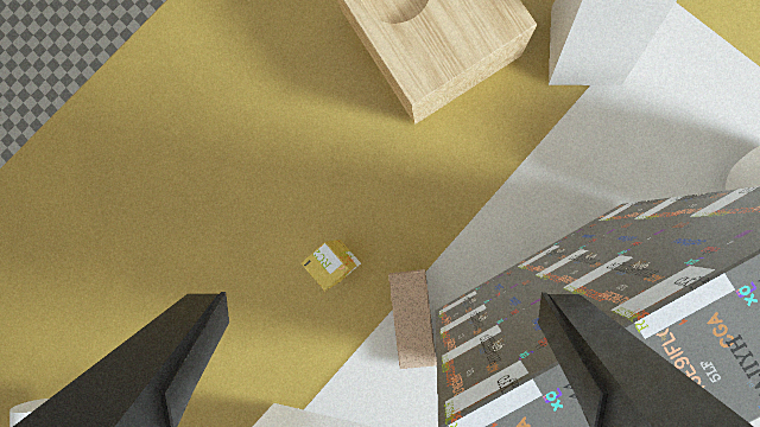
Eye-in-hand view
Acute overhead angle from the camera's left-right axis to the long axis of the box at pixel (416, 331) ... 83°
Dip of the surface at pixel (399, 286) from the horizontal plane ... 0°
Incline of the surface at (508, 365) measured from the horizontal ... 90°
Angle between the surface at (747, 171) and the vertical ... 7°
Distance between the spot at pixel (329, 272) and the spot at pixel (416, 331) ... 3 in
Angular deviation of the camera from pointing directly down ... 6°
